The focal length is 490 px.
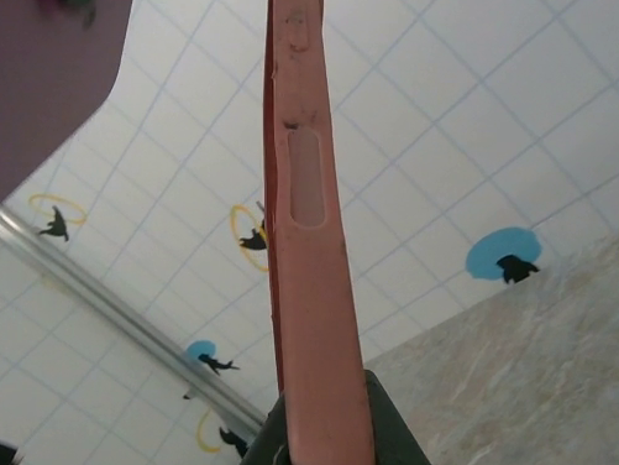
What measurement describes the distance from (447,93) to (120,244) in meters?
0.546

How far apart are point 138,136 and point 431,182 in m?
0.376

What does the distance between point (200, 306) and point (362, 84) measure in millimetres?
459

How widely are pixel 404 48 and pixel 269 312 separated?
43.2cm

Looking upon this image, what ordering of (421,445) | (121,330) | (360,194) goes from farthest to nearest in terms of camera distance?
(121,330)
(360,194)
(421,445)

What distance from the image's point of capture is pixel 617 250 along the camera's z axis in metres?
0.434

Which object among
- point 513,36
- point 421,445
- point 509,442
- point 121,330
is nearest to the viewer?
point 509,442

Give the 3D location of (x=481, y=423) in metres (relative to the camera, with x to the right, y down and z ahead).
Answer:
(0.151, 0.167, 0.421)

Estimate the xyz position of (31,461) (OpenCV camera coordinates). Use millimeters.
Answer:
(-383, 316, 678)

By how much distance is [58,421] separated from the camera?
2.366 feet

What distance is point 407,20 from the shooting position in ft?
1.433

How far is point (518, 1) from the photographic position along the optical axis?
1.304ft

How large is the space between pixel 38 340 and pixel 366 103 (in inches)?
24.64

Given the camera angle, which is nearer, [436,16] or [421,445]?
[436,16]

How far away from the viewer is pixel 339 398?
0.202 feet

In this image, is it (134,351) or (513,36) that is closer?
(513,36)

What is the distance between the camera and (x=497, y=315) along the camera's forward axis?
514mm

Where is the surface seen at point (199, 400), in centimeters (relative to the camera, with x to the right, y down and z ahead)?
(-19.5, 29.7, 86.7)

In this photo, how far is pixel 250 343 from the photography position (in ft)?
2.587

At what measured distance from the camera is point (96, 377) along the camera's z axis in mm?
784

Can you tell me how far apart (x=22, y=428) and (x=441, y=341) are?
23.26 inches

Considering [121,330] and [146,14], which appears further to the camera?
[121,330]

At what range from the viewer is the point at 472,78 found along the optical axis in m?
0.445
